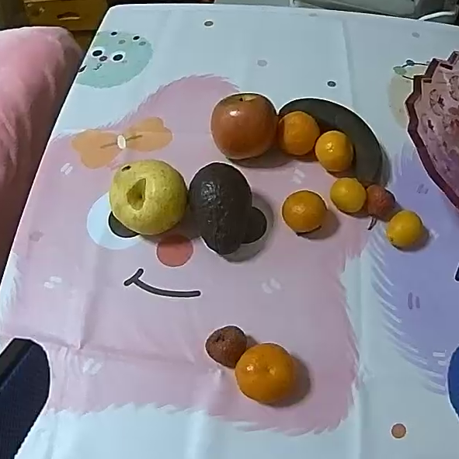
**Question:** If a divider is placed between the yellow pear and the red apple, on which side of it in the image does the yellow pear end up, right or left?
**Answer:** left

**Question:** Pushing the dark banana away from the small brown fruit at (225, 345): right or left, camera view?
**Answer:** right

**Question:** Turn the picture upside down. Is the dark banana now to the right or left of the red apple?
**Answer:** left

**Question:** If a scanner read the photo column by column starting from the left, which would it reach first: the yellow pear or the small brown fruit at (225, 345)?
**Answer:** the yellow pear

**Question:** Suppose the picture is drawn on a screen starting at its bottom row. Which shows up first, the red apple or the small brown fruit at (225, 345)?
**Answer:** the small brown fruit

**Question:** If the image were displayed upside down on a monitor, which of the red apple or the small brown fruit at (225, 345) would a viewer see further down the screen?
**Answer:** the red apple

